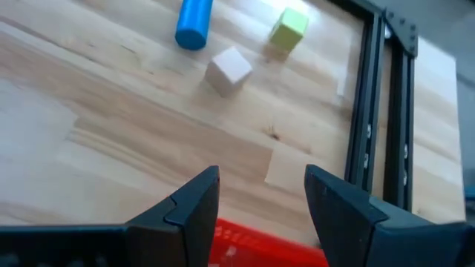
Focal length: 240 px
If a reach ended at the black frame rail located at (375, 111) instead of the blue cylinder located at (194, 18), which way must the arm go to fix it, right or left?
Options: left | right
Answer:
left
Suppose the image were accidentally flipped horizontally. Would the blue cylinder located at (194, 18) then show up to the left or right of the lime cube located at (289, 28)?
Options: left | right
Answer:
right
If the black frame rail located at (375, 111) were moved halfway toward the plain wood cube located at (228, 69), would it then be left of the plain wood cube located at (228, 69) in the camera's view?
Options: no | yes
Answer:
no
